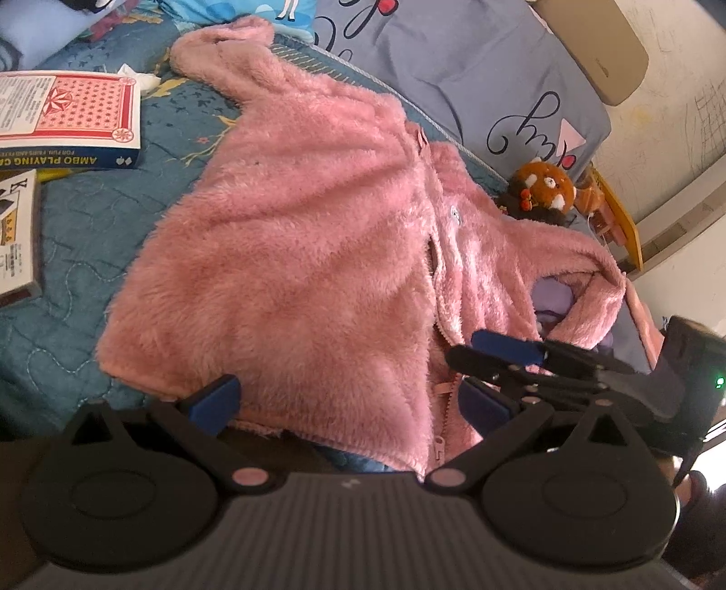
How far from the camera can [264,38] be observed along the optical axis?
402 mm

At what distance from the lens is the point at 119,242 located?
16.5 cm

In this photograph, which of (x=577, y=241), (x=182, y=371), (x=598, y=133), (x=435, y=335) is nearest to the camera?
(x=182, y=371)

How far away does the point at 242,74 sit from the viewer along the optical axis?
288 millimetres

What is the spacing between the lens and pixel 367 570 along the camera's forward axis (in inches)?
1.47

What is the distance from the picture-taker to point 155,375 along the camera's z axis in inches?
4.54

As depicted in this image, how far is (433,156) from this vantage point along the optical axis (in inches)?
18.44

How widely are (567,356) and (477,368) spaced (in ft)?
0.260

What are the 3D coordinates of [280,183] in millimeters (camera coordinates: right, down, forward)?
(-45, -74, 205)

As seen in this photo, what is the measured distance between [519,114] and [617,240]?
511 mm

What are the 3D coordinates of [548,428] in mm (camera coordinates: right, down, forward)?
(55, 36, 77)

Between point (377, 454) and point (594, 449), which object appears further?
point (377, 454)

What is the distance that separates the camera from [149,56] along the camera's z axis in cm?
28.6

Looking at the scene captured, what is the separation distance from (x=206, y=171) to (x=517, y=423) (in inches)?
8.52

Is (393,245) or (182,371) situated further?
(393,245)

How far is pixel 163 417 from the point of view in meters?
0.078

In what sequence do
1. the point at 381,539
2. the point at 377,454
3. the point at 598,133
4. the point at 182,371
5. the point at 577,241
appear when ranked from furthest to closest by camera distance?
1. the point at 598,133
2. the point at 577,241
3. the point at 377,454
4. the point at 182,371
5. the point at 381,539

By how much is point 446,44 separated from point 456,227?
0.474 meters

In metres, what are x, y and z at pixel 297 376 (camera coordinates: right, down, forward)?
(-0.024, 0.035, 0.147)

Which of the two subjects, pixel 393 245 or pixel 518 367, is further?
pixel 393 245

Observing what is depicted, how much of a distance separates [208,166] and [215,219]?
70 millimetres

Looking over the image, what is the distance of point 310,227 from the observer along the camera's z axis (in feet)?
0.748

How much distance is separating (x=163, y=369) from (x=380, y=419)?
0.112 metres
